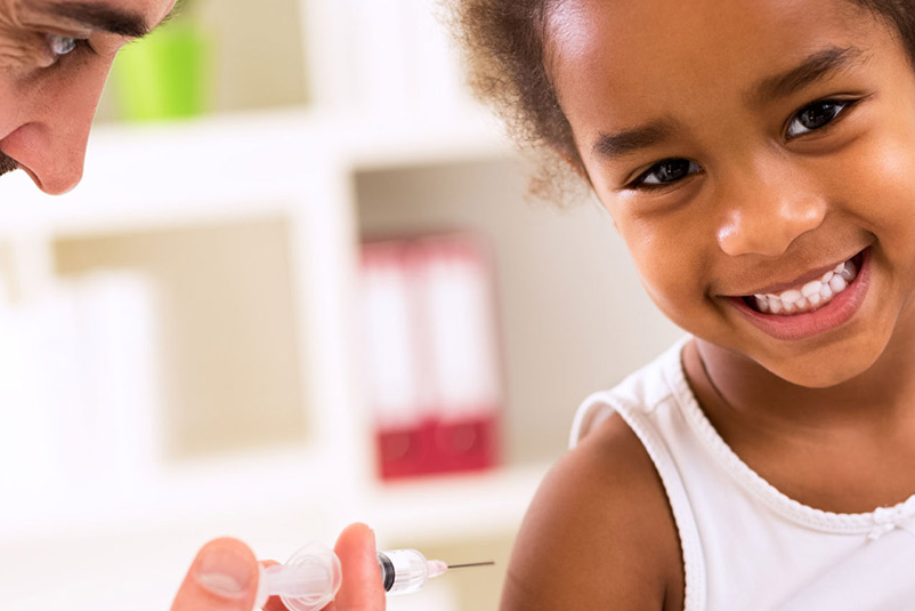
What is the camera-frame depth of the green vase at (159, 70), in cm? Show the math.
Edges: (171, 20), (171, 120)
True size across the line of sight ~ 19.4 cm
Size in the image = 120 - 20 = 100 px
Focal length ~ 1370 px
Depth = focal length * true size / size in the image = 1370 * 19.4 / 100 = 265.8 cm
